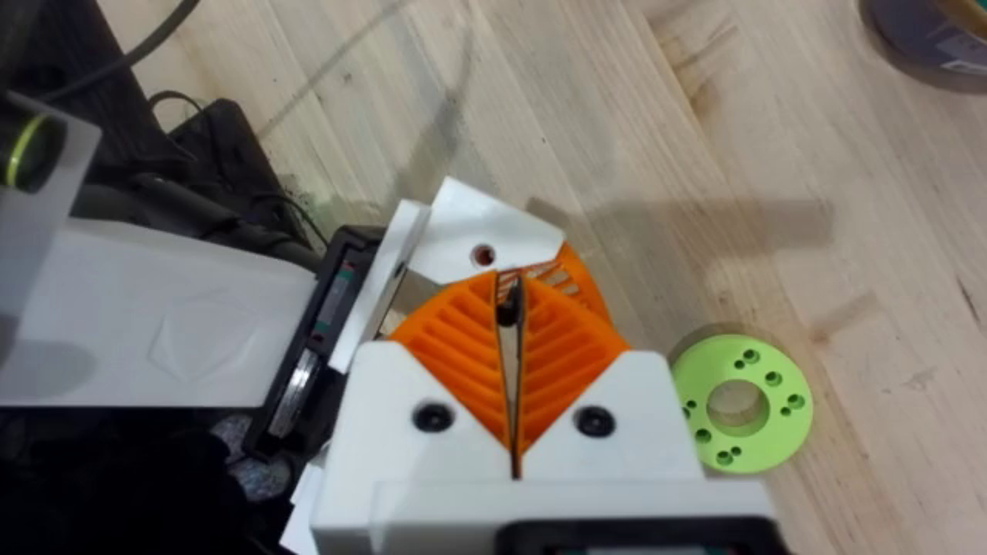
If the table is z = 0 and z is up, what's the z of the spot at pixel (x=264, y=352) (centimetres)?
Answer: 20.1
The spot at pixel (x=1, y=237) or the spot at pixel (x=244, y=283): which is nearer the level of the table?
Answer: spot at pixel (x=244, y=283)
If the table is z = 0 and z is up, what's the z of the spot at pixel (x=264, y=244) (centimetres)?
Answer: 17.3
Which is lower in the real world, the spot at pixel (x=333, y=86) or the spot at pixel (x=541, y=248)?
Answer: spot at pixel (x=333, y=86)
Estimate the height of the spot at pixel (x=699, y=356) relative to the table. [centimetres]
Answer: 1.6
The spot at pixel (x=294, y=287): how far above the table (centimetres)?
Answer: 19.4
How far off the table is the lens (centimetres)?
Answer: 38.9
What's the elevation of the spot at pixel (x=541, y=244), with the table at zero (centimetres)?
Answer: 17.2
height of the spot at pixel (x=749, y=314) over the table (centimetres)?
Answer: 0.0
